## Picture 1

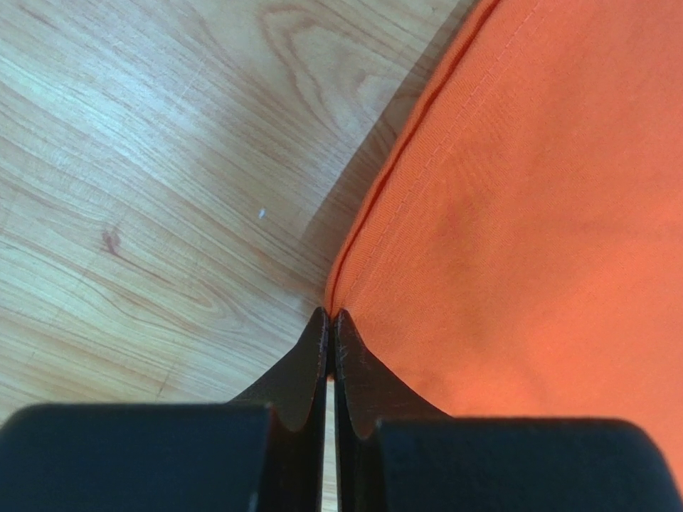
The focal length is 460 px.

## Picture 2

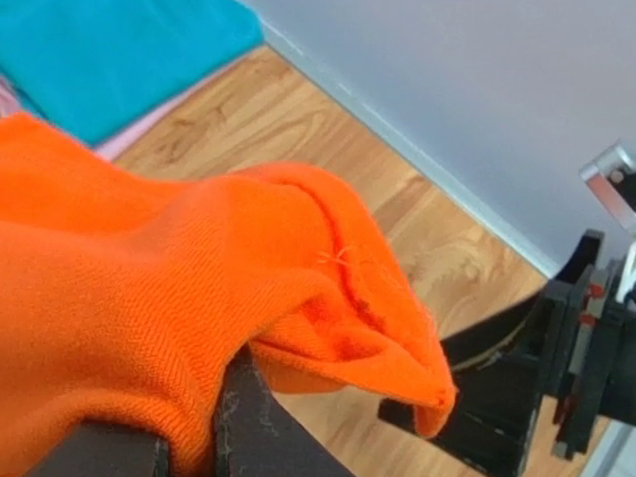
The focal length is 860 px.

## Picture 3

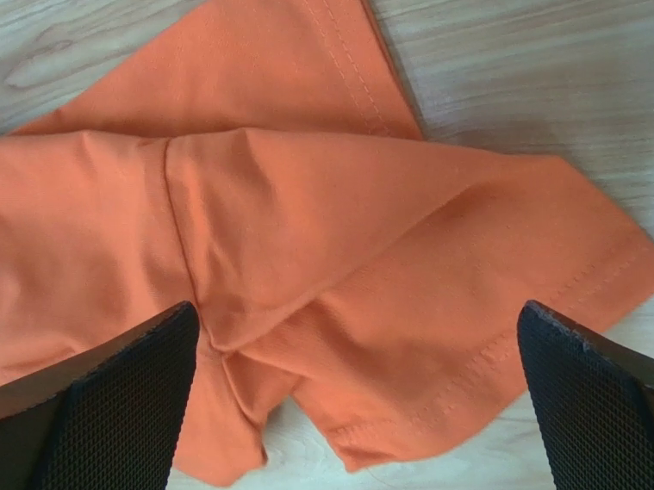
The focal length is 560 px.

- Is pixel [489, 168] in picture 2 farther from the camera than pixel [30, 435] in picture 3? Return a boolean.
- true
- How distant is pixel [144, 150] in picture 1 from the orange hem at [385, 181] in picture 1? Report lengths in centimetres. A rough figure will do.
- 7 cm
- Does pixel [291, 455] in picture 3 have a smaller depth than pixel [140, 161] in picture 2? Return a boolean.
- true
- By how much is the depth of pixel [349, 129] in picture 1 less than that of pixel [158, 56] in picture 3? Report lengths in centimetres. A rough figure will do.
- 8 cm
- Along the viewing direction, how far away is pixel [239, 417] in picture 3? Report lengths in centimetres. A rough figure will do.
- 22 cm
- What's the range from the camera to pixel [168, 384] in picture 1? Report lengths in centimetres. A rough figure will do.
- 17 cm
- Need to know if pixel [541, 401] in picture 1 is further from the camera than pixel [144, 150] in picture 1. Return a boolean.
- true
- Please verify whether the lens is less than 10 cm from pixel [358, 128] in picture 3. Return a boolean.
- false
